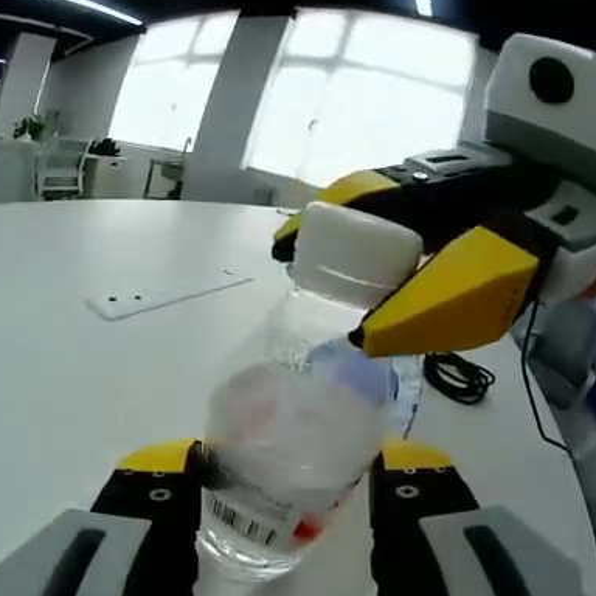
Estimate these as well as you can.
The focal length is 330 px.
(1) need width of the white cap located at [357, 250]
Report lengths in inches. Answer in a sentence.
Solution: A gripper closing on the white cap located at [357, 250] needs an opening of about 1.0 in.
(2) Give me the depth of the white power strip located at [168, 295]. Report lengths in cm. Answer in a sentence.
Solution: The distance from the camera to the white power strip located at [168, 295] is 40.2 cm.
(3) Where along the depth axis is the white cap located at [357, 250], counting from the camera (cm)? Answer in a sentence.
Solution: Measured from the camera, the white cap located at [357, 250] is 7.2 cm away.
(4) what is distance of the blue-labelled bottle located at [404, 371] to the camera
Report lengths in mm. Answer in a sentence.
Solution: The blue-labelled bottle located at [404, 371] lies at roughly 364 mm from the camera.
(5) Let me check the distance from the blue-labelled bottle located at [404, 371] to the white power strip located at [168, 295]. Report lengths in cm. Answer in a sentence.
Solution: As the crow flies, the blue-labelled bottle located at [404, 371] to the white power strip located at [168, 295] is 30.8 cm.
